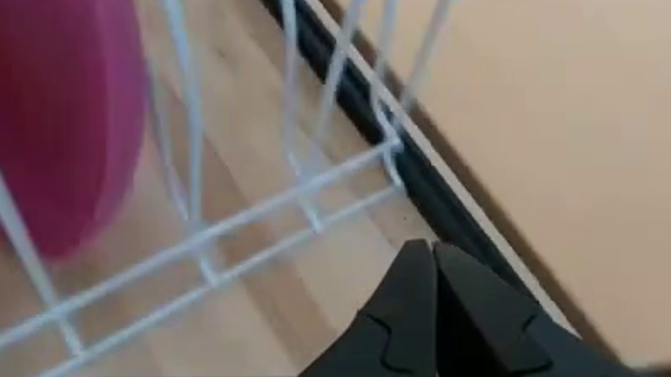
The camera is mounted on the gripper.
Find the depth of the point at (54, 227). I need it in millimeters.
225 mm

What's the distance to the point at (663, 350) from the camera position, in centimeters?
37.6 cm

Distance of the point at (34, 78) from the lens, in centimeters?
20.4 cm

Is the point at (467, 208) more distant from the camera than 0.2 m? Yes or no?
yes

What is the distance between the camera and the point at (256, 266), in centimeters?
32.2 cm

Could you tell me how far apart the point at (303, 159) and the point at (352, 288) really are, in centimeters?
9.0 cm

